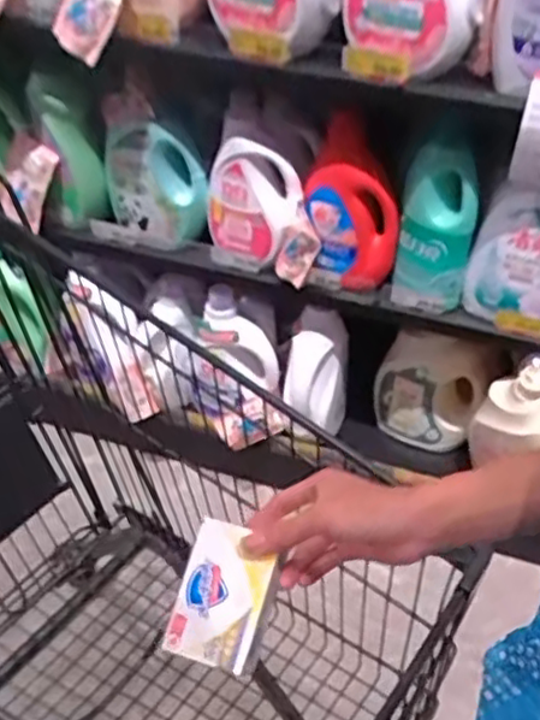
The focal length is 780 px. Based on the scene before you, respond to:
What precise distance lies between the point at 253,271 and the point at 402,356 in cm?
35.8

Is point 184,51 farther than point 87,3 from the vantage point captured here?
Yes

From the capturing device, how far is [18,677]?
1.014 meters

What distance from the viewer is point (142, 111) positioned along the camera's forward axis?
151.0cm

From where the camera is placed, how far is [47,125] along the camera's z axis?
152.9cm

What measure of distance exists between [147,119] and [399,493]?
3.902ft

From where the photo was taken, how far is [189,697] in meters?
0.940

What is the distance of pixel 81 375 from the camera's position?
195.4 centimetres

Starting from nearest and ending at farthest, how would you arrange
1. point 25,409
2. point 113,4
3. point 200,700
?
point 200,700, point 25,409, point 113,4

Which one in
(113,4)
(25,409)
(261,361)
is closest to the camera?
(25,409)

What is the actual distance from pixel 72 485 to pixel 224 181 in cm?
66.7

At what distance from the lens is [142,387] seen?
5.845 feet

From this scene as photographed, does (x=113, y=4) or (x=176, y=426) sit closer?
(x=113, y=4)

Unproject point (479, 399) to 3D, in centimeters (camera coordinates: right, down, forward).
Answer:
(46.2, 8.8, 170.1)

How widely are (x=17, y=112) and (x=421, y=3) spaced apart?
0.752 metres

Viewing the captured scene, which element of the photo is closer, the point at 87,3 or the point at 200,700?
the point at 200,700

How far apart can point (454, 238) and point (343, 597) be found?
70.5 cm

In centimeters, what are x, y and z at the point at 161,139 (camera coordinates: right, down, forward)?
(-20.2, -40.8, 152.3)

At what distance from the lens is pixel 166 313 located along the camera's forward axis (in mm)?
1740

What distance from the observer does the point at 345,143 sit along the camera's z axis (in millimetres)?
1382

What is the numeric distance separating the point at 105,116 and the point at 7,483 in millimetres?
814

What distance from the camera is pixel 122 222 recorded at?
1629mm

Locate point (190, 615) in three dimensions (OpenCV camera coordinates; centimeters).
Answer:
(-5.6, 18.1, 53.7)
